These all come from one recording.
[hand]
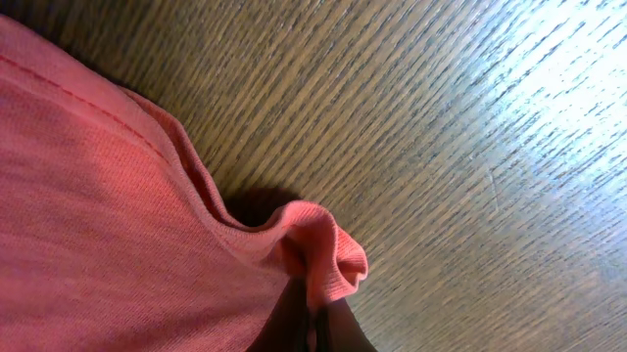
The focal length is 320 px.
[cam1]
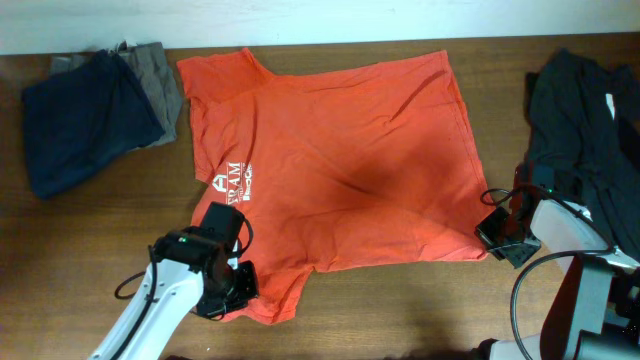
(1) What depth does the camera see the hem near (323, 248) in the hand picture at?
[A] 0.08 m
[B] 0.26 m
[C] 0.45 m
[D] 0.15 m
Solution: [A] 0.08 m
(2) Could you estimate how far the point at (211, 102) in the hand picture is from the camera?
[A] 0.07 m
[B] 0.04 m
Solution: [A] 0.07 m
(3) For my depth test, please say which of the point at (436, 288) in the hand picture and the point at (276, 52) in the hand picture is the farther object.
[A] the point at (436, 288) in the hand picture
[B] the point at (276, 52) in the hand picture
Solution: [A] the point at (436, 288) in the hand picture
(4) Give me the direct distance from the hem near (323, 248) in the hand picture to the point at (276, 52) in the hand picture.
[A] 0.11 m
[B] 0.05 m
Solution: [B] 0.05 m
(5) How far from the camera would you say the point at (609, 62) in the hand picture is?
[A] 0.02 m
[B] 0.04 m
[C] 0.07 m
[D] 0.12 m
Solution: [C] 0.07 m
